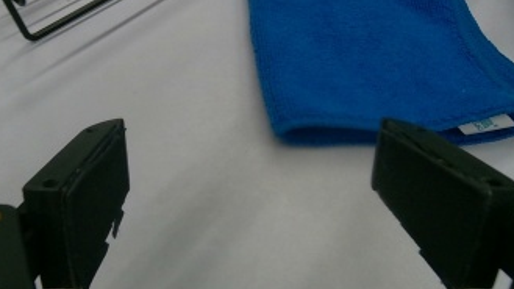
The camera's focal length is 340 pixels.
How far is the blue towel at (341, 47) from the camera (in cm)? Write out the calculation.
Physical size ~ 15.6 cm
Endpoints: (256, 48), (493, 46)
Size in the image = sqrt((493 - 256)**2 + (48 - 46)**2) = 237 px
Distance = focal length * physical size / size in the image = 340 * 15.6 / 237 = 22.4 cm
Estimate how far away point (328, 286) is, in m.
0.148
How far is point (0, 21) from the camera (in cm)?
21.6
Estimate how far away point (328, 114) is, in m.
0.174
